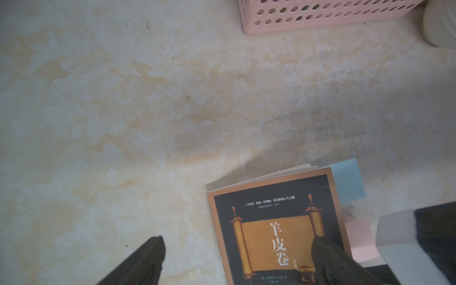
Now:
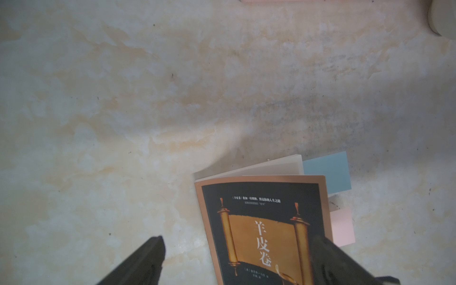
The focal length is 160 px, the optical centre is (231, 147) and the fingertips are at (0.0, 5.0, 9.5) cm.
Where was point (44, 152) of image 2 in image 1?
[76, 167]
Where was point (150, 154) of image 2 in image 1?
[167, 167]
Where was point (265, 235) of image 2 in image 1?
[281, 234]
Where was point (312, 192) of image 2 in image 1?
[323, 183]
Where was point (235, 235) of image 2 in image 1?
[249, 243]
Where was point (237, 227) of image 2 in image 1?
[251, 234]
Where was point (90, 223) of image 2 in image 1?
[110, 234]
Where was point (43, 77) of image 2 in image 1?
[82, 105]
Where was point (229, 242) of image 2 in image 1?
[243, 252]
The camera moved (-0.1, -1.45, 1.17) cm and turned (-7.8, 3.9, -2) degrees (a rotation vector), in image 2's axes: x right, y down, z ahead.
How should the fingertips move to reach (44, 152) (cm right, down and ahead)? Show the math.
Same point in image 1: (76, 167)
Lens distortion: small
With the camera's turn undone = (76, 167) rotated by (7.8, -3.9, 2) degrees = (54, 140)
Disparity in y = 140 - 152 = -12 px
Pixels from centre = 140 - 147 = -7 px
Depth = (focal length * move down - pixels from centre * move ahead) / disparity = (160 * (-1.45) - (-7) * 1.17) / (-12) = (-232 - (-8.19)) / (-12) = -223.81 / (-12) = 18.7 cm
Right of the camera: about -22.0 cm
Down from the camera: about 0.5 cm
Offset = (right, down, depth) - fingertips = (-22.0, 0.5, 18.7) - (0.0, 5.0, 9.5) = (-22.0, -4.5, 9.2) cm
If I closed now, would that point be between the fingertips? no
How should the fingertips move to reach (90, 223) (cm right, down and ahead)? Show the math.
Same point in image 1: (110, 234)
Lens distortion: small
With the camera's turn undone = (110, 234) rotated by (7.8, -3.9, 2) degrees = (98, 207)
Disparity in y = 207 - 223 = -16 px
Pixels from centre = 207 - 147 = 60 px
Depth = (focal length * move down - pixels from centre * move ahead) / disparity = (160 * (-1.45) - 60 * 1.17) / (-16) = (-232 - 70.2) / (-16) = -302.2 / (-16) = 18.9 cm
Right of the camera: about -16.7 cm
Down from the camera: about 8.4 cm
Offset = (right, down, depth) - fingertips = (-16.7, 8.4, 18.9) - (0.0, 5.0, 9.5) = (-16.7, 3.4, 9.4) cm
If I closed now, would that point be between the fingertips? no
